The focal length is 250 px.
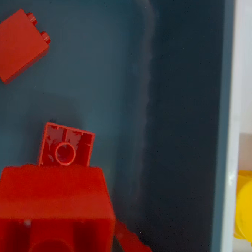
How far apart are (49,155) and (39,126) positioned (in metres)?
0.03

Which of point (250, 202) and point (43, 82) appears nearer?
point (43, 82)

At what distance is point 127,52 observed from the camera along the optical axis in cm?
19.4

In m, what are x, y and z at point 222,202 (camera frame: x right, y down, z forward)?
(0.044, 0.033, 0.146)

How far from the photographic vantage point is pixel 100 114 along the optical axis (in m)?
0.19

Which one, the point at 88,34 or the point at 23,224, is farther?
the point at 88,34

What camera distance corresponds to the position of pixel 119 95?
19.2 centimetres

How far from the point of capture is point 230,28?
0.15 m

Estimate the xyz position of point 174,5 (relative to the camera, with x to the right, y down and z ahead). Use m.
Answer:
(0.032, -0.078, 0.181)

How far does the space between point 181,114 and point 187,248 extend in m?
0.07

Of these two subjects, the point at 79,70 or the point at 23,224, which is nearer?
the point at 23,224

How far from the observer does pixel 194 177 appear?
0.16 metres

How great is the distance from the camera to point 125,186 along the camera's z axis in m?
0.19

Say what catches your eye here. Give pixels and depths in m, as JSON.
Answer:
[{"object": "long red brick", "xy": [49, 221], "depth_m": 0.065}]

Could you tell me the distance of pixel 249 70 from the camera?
0.769ft

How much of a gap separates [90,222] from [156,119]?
0.13 metres

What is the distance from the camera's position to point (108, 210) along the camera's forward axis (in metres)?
0.07

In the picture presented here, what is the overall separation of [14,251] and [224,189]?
0.11m
